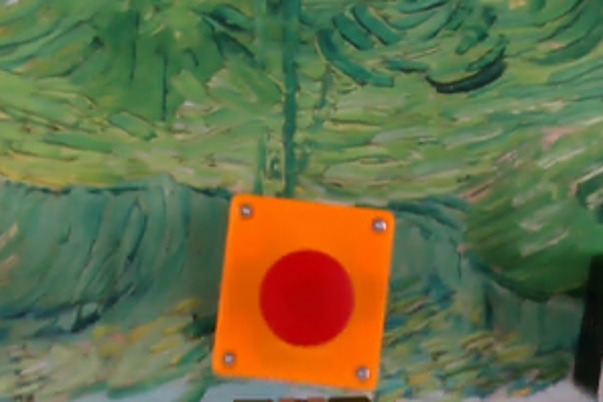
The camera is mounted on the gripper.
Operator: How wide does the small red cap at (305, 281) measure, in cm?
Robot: Roughly 3.9 centimeters.
